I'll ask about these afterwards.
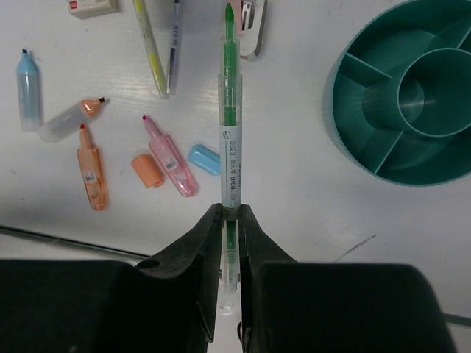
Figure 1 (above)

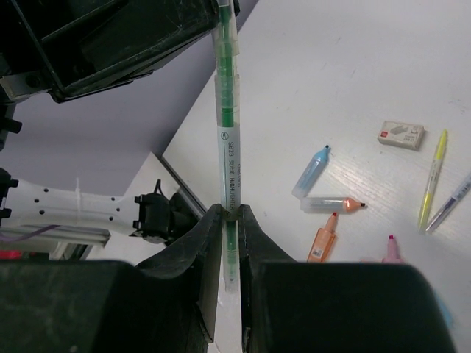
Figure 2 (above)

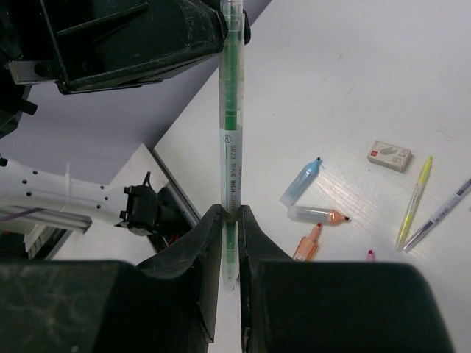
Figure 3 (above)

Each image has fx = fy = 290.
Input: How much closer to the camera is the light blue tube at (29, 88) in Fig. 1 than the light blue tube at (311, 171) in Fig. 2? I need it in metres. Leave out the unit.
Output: 0.128
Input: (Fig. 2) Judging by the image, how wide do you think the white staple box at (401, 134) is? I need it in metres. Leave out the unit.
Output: 0.036
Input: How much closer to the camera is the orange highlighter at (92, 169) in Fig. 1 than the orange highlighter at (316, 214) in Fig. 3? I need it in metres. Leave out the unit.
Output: 0.096
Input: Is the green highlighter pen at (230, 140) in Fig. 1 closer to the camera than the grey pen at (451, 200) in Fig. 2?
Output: yes
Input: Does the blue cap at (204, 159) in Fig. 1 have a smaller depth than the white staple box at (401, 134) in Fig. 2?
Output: yes
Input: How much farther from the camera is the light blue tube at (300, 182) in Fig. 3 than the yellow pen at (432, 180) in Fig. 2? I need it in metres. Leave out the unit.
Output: 0.126
